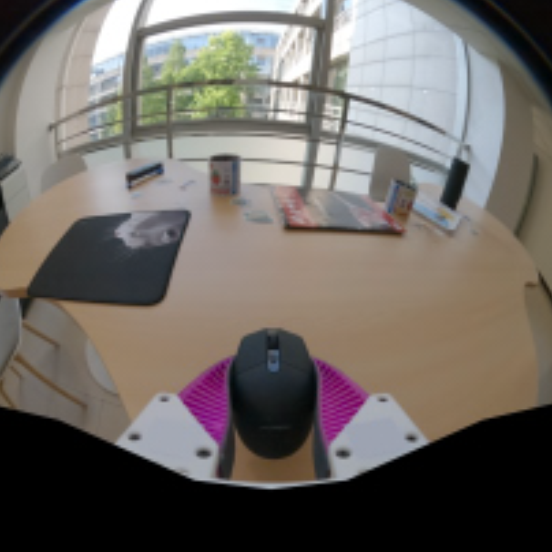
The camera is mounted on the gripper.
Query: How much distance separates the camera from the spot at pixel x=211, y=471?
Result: 5 cm
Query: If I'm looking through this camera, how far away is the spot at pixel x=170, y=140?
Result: 146 cm
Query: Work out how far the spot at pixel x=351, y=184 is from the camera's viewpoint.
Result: 186 cm
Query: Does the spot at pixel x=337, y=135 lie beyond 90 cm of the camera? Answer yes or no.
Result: yes
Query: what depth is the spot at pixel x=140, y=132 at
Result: 145 cm
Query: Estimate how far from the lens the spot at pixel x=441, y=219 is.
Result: 57 cm
